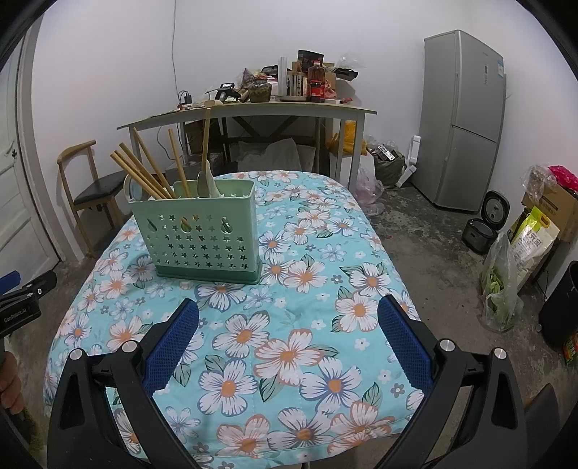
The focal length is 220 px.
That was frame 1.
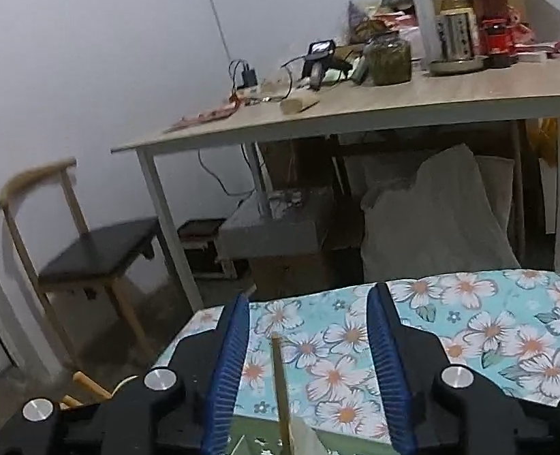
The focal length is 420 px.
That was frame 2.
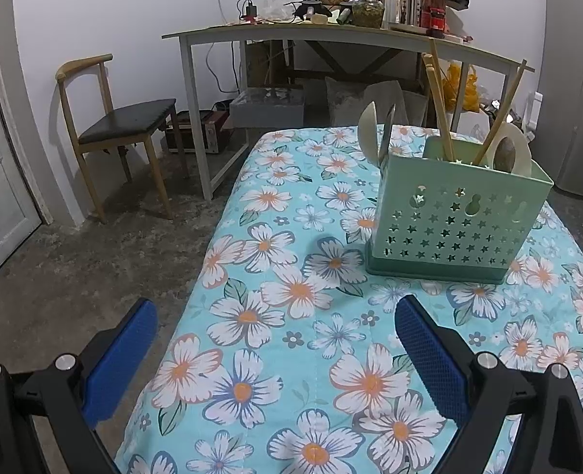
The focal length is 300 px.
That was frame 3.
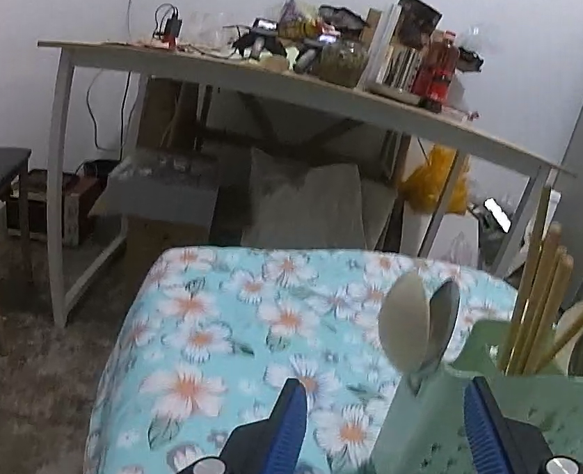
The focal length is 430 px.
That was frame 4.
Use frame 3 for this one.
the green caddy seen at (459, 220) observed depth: 259mm
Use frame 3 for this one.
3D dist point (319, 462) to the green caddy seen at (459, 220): 245mm
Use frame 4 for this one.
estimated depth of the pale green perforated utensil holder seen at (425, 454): 221mm
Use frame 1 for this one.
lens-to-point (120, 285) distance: 303mm
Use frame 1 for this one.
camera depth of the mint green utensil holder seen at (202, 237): 291mm
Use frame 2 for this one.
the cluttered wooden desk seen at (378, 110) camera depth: 752mm
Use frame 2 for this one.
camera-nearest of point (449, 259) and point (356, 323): Point (356, 323)
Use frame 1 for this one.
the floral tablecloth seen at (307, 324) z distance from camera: 268mm
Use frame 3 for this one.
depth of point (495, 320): 255mm
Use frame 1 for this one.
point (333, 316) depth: 278mm
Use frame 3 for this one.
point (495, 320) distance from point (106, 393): 334mm
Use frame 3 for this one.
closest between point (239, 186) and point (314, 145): Point (239, 186)
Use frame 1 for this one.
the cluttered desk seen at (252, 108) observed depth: 760mm
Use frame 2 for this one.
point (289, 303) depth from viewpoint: 599mm
